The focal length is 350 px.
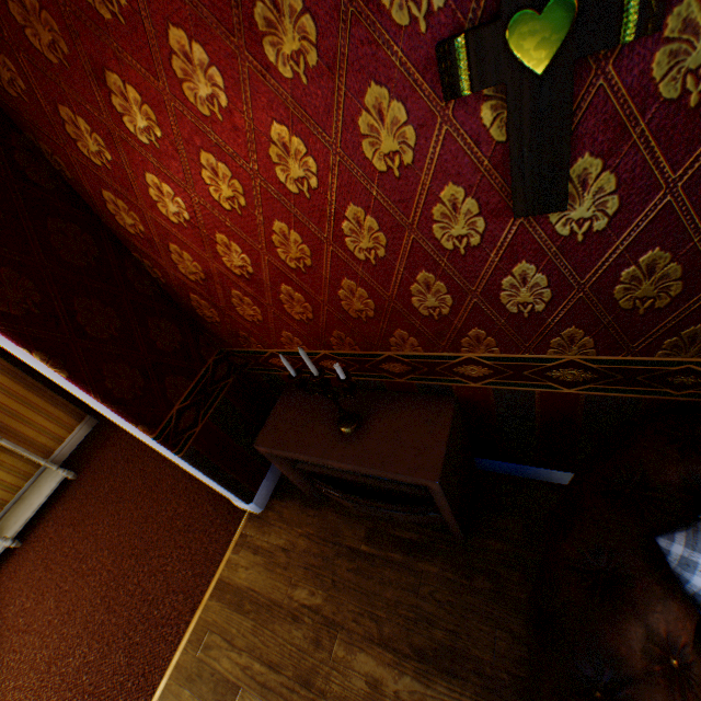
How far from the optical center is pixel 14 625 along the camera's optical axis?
3049 mm

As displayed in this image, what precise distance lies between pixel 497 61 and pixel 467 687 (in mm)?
2616

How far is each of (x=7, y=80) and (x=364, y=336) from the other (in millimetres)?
1805

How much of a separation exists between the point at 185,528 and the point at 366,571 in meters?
1.73

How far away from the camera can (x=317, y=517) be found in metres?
2.72

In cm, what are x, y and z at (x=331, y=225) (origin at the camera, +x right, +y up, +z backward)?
(-8, 49, -138)

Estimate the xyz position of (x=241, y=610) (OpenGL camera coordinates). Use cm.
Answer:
(-76, -182, -246)

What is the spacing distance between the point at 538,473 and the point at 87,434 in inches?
208

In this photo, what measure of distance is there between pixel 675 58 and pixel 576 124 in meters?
0.19

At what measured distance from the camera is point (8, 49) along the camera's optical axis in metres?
1.29

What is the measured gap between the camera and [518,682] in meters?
1.75

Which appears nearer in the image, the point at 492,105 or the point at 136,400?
the point at 492,105

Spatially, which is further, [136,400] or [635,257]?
[136,400]

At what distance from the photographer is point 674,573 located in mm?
1018

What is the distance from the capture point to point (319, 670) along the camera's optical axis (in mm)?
2070

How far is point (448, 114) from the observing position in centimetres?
97

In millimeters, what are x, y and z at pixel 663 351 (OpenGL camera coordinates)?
(1156, -2, -1296)

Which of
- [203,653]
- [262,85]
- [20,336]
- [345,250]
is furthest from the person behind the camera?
[203,653]

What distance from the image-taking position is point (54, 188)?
167 cm

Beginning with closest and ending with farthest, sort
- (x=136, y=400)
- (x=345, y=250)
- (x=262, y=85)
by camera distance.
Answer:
(x=262, y=85)
(x=345, y=250)
(x=136, y=400)

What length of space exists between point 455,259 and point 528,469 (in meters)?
1.67

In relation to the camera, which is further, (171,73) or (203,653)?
(203,653)

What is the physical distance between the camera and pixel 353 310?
1714mm
